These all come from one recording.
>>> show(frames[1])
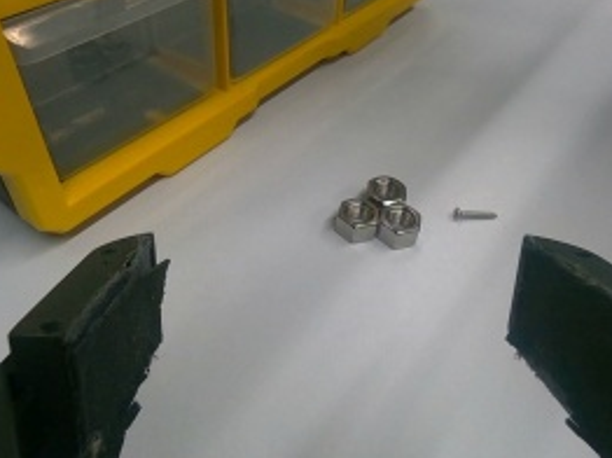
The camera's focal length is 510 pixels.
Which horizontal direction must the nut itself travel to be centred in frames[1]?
Left.
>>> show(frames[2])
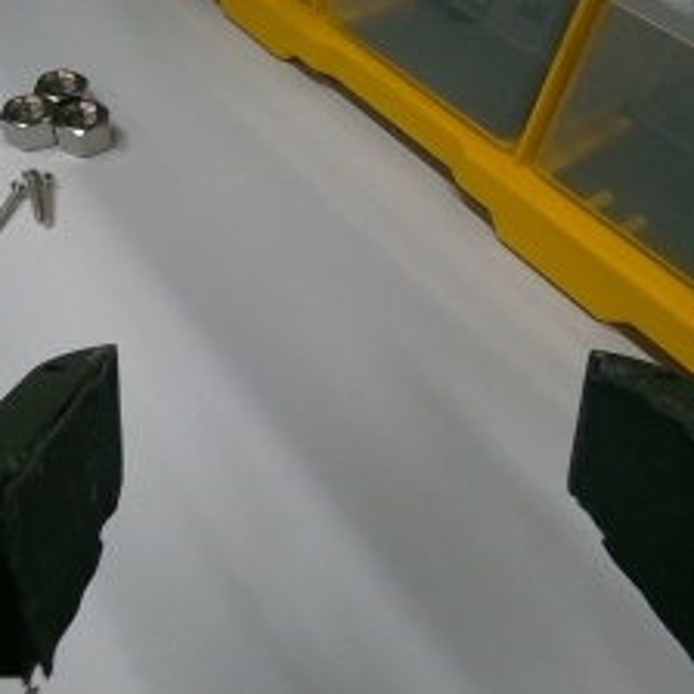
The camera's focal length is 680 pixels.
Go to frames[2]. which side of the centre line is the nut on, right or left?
Left.
